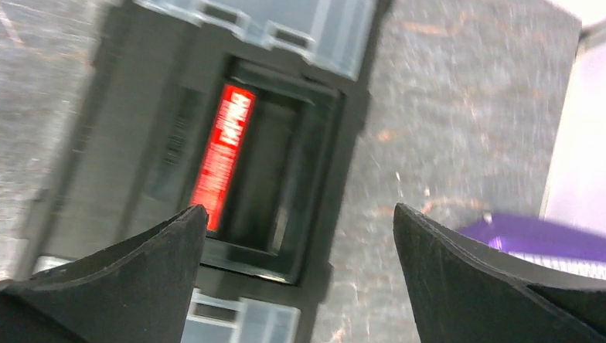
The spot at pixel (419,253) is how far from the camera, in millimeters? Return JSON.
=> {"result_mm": 116}
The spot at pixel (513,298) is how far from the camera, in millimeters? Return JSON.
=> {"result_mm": 64}
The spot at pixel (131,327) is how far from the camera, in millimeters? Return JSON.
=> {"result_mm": 84}
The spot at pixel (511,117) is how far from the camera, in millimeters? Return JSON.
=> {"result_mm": 499}
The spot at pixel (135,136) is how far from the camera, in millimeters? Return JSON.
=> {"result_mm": 186}
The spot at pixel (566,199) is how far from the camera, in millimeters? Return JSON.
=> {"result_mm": 503}
